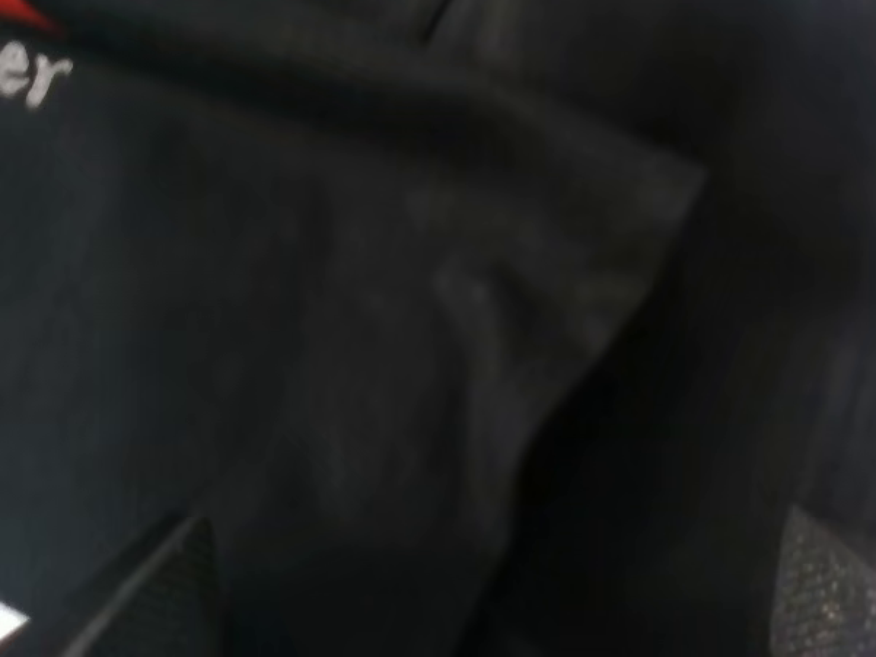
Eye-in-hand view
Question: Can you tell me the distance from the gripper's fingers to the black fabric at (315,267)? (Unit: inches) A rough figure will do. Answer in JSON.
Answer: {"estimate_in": 3}

